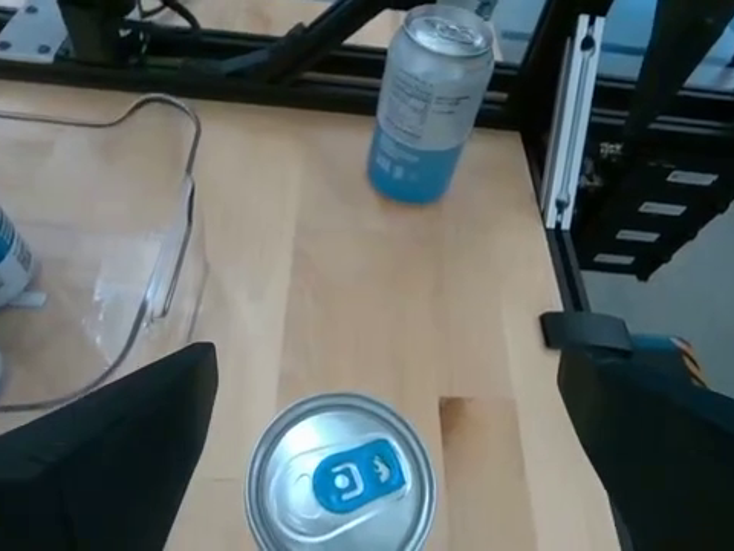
Where along the depth axis is point (118,461), counting from the camera?
[A] 1.2 inches
[B] 11.9 inches
[C] 5.6 inches
[D] 2.6 inches
D
I want to know how far point (211,469) is from the camera.
[A] 5.6 inches
[B] 10.0 inches
B
Which one is more in the foreground, point (103,95) or point (522,381)?
[A] point (522,381)
[B] point (103,95)
A
Between point (12,22) and point (100,487), which is nearer the lens?
[A] point (100,487)
[B] point (12,22)
A
Less than 6 inches from the camera: is that where point (436,444) is?
[A] Yes
[B] No
B
